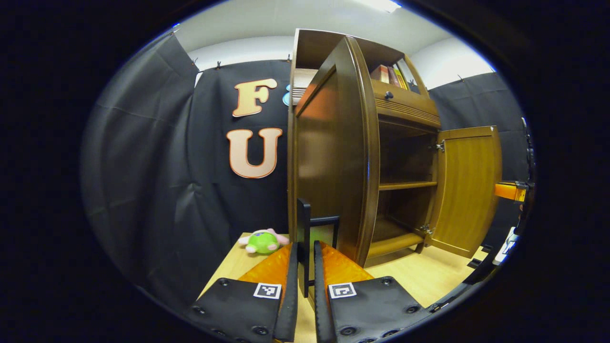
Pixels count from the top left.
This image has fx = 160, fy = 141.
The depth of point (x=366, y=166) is 10.2 cm.
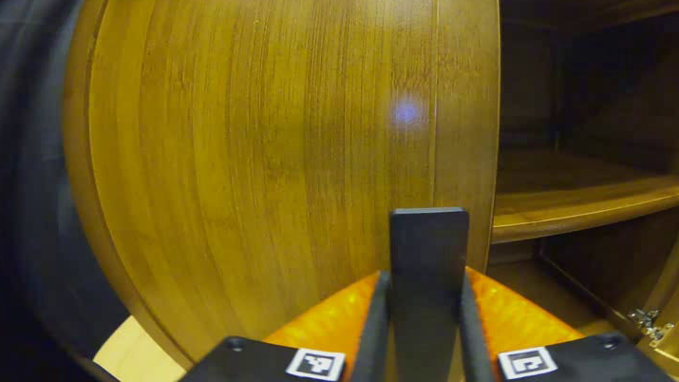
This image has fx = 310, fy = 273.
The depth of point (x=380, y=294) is 13.1 cm.
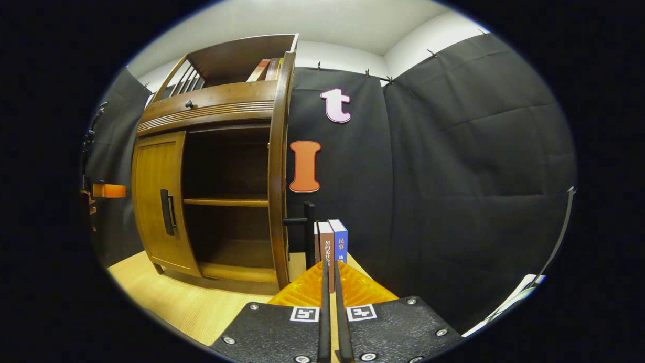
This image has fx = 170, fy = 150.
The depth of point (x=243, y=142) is 61.0 cm.
